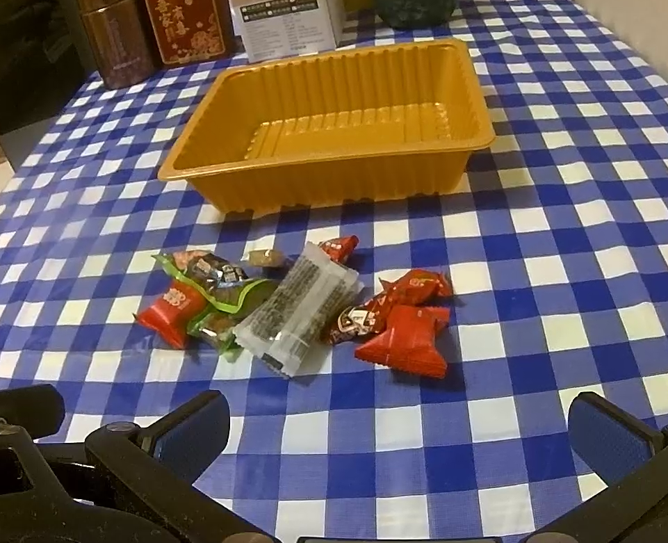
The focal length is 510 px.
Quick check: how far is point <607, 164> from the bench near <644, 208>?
Approximately 0.065 m

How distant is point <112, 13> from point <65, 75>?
Approximately 0.345 m

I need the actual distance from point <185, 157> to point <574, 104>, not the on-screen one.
Approximately 0.396 m

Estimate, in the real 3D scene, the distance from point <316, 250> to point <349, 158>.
Approximately 0.077 m

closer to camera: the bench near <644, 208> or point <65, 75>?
The bench near <644, 208>

